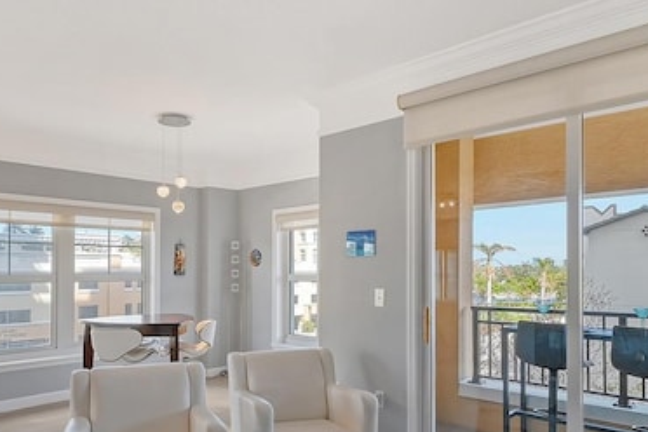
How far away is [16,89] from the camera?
12.0 feet

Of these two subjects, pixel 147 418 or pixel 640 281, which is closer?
pixel 147 418

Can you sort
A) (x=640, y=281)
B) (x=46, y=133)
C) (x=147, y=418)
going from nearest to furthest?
(x=147, y=418) → (x=640, y=281) → (x=46, y=133)

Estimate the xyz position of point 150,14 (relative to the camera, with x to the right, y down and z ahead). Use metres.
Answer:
(-0.92, -1.05, 2.69)

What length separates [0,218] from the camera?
468 cm

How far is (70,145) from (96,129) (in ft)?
1.93

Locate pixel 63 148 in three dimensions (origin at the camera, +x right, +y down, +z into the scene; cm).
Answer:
(-272, -69, 510)

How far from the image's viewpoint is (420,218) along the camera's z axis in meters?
3.53

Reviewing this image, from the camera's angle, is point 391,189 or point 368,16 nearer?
point 368,16

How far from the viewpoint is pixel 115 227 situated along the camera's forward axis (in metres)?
5.57

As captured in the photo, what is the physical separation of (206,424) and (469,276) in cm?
206

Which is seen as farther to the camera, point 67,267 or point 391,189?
point 67,267

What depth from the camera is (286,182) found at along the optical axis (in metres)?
6.10

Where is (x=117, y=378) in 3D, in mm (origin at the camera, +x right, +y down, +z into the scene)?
(-1119, 881, 2571)

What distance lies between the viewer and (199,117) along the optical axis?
4484mm

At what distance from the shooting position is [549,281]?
3106 millimetres

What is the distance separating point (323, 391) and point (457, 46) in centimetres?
231

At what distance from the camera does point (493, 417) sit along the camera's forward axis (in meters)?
3.44

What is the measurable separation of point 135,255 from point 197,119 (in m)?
2.13

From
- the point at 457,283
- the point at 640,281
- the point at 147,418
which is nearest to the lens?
the point at 147,418

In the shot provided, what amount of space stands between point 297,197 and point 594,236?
351 cm

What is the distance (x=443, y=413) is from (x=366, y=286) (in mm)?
1028

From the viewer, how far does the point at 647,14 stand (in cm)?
272
